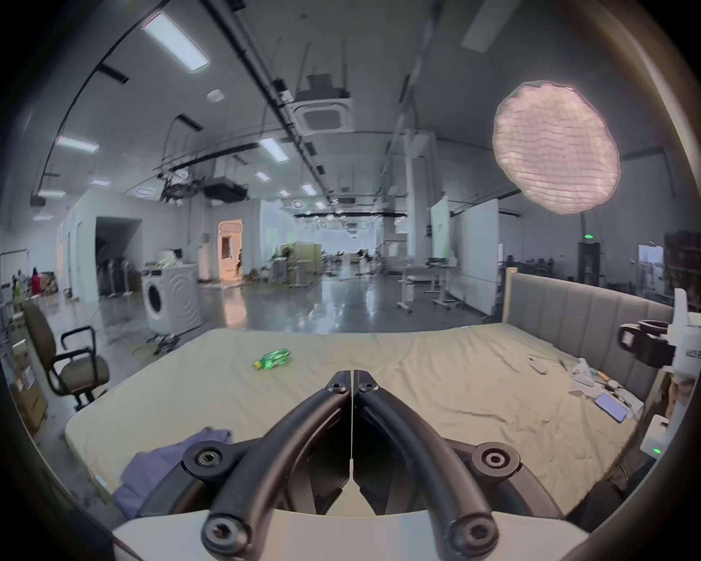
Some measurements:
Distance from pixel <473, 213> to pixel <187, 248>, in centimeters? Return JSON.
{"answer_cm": 877.6}

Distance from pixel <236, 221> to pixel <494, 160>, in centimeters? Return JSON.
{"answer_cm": 1037.6}

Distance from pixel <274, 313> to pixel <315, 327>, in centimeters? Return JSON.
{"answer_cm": 100.6}

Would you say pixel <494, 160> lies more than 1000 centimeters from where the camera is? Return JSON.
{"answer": false}

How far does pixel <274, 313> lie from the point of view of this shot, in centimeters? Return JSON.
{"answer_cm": 331.6}

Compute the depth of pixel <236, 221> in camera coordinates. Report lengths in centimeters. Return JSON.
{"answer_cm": 667.8}

